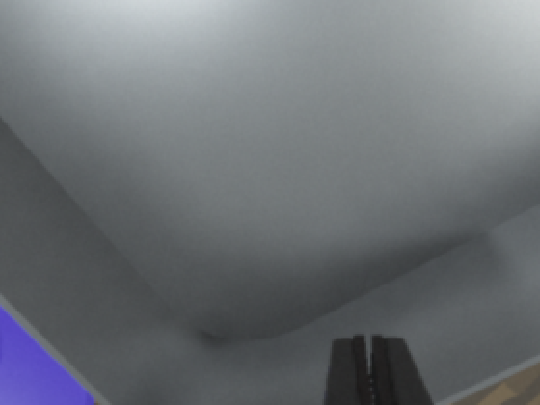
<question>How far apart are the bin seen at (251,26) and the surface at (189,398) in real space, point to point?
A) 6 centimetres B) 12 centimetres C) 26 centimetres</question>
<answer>B) 12 centimetres</answer>
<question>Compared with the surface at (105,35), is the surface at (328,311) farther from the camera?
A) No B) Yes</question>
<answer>B) Yes</answer>
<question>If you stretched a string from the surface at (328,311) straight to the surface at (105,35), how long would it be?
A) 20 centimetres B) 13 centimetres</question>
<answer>B) 13 centimetres</answer>
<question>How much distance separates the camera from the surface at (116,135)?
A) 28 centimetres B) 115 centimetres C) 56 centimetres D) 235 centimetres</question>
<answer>A) 28 centimetres</answer>
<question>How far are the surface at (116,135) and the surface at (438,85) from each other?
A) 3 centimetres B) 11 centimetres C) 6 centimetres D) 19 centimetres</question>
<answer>B) 11 centimetres</answer>
